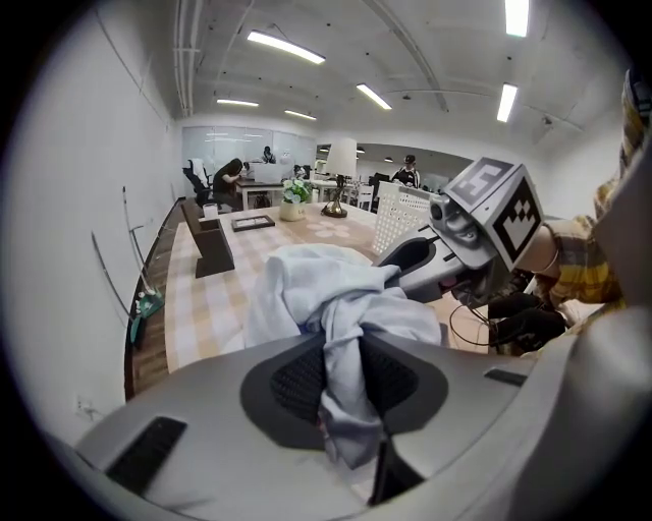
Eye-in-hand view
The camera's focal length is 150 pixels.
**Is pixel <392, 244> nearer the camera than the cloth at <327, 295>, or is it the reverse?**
The cloth at <327, 295>.

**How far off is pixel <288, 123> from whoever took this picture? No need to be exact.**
445 centimetres.

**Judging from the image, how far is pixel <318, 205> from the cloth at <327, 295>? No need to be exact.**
91 centimetres.

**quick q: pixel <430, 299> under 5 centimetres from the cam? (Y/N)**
N.

